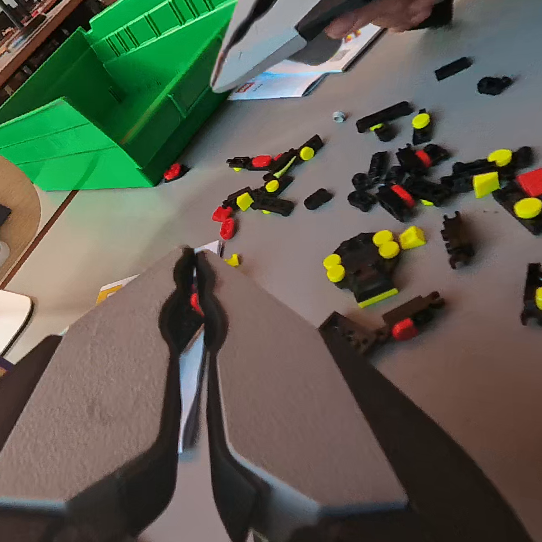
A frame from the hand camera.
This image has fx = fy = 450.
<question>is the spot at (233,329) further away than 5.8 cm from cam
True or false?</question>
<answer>true</answer>
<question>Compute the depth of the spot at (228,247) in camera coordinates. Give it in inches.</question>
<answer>About 10.9 in.</answer>
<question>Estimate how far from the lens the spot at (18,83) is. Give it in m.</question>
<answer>1.747 m from the camera.</answer>
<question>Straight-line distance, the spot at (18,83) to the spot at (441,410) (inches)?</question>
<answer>I get 82.6 in.</answer>
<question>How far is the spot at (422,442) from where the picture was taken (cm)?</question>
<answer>7.7 cm from the camera.</answer>
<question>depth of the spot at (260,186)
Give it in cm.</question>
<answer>29.1 cm.</answer>
